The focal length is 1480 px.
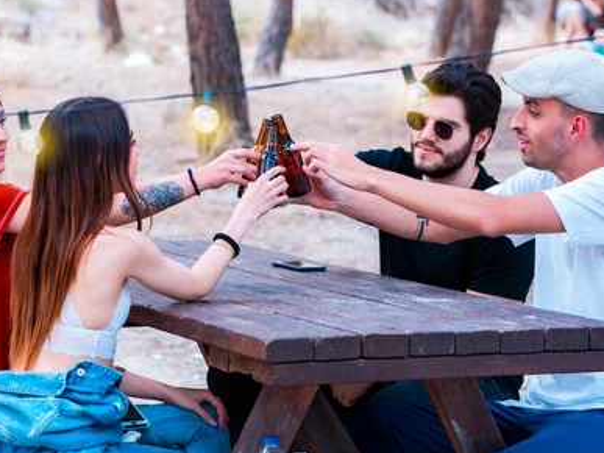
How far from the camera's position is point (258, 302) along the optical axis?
385 cm

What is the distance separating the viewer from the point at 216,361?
145 inches

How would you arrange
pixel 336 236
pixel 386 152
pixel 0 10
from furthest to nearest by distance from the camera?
1. pixel 0 10
2. pixel 336 236
3. pixel 386 152

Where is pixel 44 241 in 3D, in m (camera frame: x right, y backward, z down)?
(-0.63, -3.64, 0.04)

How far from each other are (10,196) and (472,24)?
394 inches

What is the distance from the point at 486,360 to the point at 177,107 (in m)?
10.3

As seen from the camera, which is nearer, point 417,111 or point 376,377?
point 376,377

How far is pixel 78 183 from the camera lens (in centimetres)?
364

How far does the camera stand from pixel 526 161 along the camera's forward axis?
409cm

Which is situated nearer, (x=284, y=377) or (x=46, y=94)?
(x=284, y=377)

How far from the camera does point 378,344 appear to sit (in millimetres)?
3311

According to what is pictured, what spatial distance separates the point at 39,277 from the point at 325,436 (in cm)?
90

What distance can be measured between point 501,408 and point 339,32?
19.6 m

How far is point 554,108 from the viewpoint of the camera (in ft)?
13.1

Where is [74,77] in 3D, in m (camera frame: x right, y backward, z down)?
(-2.48, -16.05, -1.62)

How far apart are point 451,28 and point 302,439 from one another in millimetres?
15649

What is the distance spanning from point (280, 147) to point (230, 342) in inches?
39.2

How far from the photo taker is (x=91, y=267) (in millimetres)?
3607

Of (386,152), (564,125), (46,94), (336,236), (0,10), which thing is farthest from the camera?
(0,10)

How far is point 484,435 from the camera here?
12.4 ft

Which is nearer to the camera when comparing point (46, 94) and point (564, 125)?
point (564, 125)

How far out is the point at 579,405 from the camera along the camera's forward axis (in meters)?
3.88

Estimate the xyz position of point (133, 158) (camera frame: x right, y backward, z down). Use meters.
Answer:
(-0.45, -3.91, -0.18)
